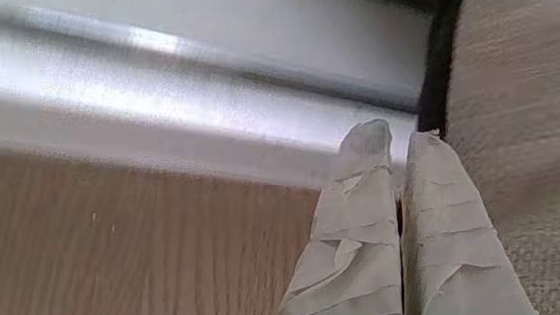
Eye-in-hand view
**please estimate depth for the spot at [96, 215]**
227 millimeters.

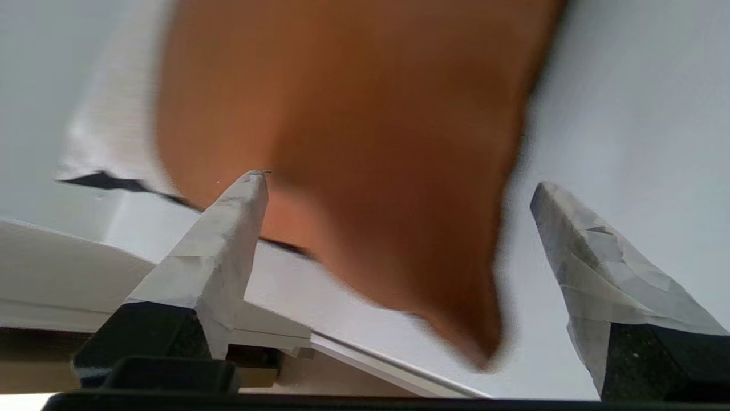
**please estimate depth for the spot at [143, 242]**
393 millimeters.

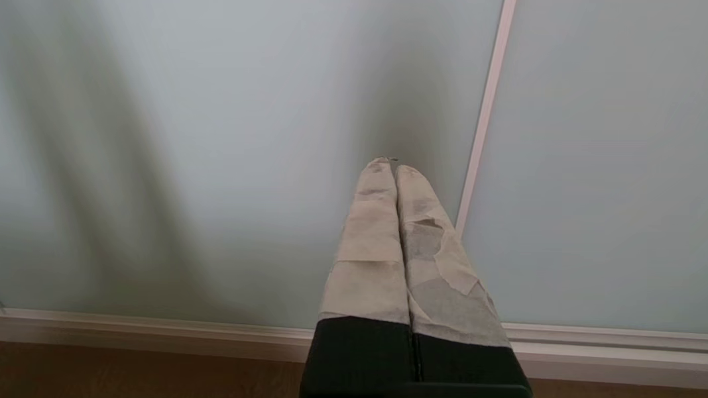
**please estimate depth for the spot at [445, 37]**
427 millimeters.

